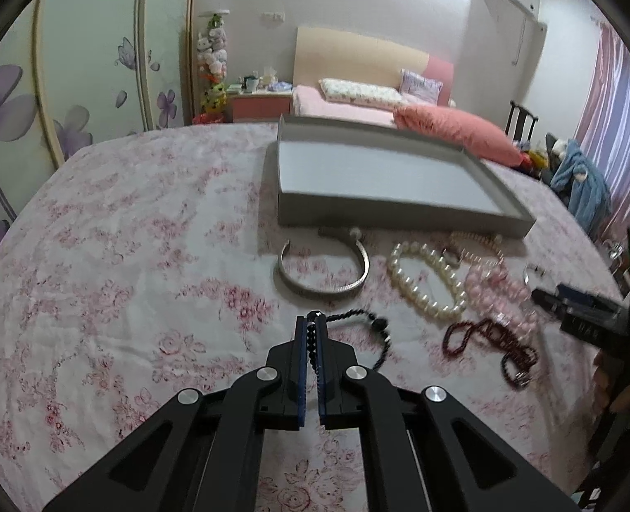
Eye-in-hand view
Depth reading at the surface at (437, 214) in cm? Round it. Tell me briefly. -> About 21 centimetres from the camera.
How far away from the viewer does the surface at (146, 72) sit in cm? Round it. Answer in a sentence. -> Its depth is about 88 centimetres.
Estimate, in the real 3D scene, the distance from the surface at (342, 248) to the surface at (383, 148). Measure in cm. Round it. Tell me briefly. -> Approximately 23 centimetres.
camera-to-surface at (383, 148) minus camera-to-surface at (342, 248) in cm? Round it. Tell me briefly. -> by 15 centimetres
